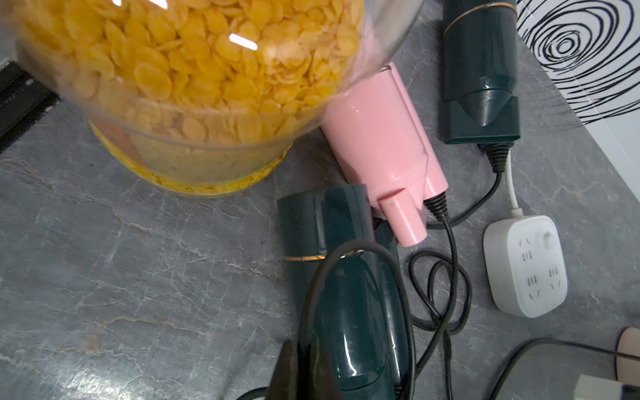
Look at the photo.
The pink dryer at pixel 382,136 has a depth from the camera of 0.190 m.
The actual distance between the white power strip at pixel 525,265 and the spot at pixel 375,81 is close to 0.255 m.
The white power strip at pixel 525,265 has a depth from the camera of 0.294 m.
